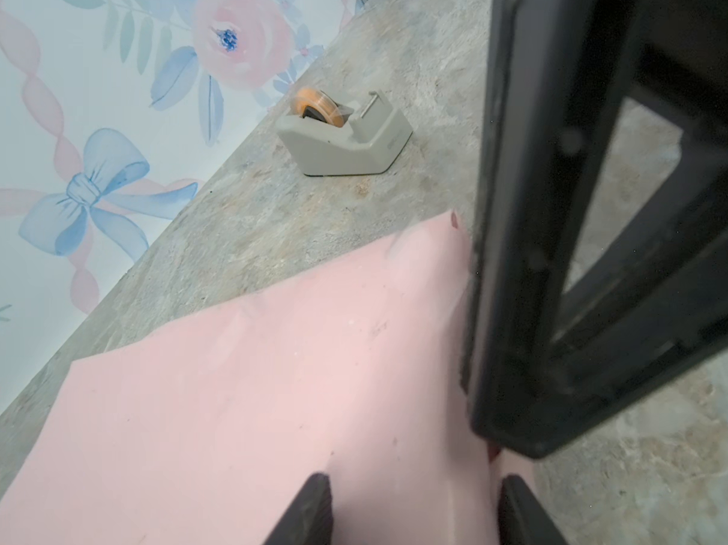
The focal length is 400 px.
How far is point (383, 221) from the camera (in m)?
0.292
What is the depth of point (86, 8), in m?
0.438
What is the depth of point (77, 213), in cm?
45.0
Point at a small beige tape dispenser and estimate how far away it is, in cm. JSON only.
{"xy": [342, 136], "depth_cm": 32.8}
